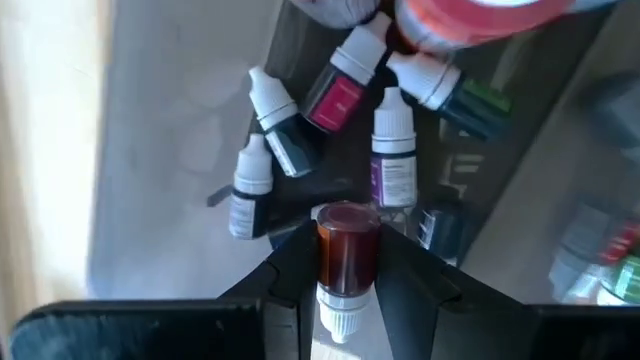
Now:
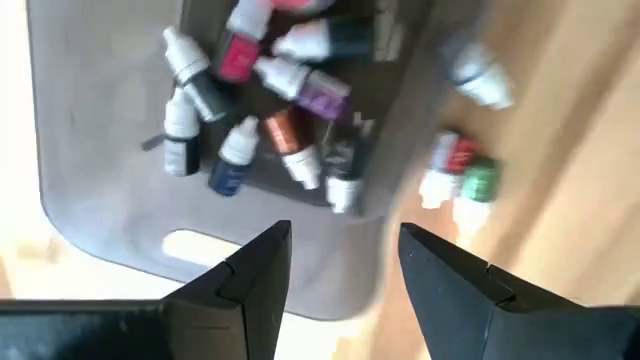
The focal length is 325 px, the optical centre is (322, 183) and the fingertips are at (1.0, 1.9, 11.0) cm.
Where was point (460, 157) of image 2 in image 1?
[613, 244]
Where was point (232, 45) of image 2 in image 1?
[330, 88]
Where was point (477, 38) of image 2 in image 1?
out of view
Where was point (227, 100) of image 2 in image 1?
[313, 155]
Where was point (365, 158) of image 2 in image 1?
[467, 234]
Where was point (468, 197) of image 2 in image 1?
[614, 295]
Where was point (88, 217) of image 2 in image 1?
[134, 282]
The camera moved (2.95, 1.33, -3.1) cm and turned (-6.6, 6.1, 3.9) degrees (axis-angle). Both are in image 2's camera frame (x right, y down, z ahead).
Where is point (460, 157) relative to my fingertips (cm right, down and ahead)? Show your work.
In image 1: (613, 244)
Lens distortion: small
Without the rotation = (613, 244) rotated by (6.6, -6.1, -3.9) degrees = (555, 186)
Parallax in x = 555 - 460 = 95 px
Pixels from centre = 555 - 322 = 233 px
Depth = (focal length · move right - pixels from centre · move ahead) / parallax = (325 · 2.95 - 233 · (-3.1)) / 95 = (958.75 - (-722.3)) / 95 = 1681.05 / 95 = 17.7 cm
Right of the camera = (x - centre x) · depth / focal length = (460 - 322) · 17.7 / 325 = 7.5 cm
Down from the camera = (y - centre y) · depth / focal length = (157 - 183) · 17.7 / 325 = -1.4 cm
Offset = (right, down, depth) - fingertips = (7.5, -1.4, 17.7) - (1.0, 1.9, 11.0) = (6.5, -3.3, 6.7) cm
If I closed now, would that point be between the fingertips? no
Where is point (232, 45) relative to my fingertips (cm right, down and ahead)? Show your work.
In image 1: (330, 88)
Lens distortion: small
Without the rotation = (330, 88) rotated by (6.6, -6.1, -3.9) degrees = (287, 46)
Parallax in x = 287 - 232 = 55 px
Pixels from centre = 287 - 322 = -35 px
Depth = (focal length · move right - pixels from centre · move ahead) / parallax = (325 · 2.95 - (-35) · (-3.1)) / 55 = (958.75 - 108.5) / 55 = 850.25 / 55 = 15.5 cm
Right of the camera = (x - centre x) · depth / focal length = (232 - 322) · 15.5 / 325 = -4.3 cm
Down from the camera = (y - centre y) · depth / focal length = (45 - 183) · 15.5 / 325 = -6.6 cm
Offset = (right, down, depth) - fingertips = (-4.3, -6.6, 15.5) - (1.0, 1.9, 11.0) = (-5.3, -8.5, 4.5) cm
If I closed now, would that point be between the fingertips? no
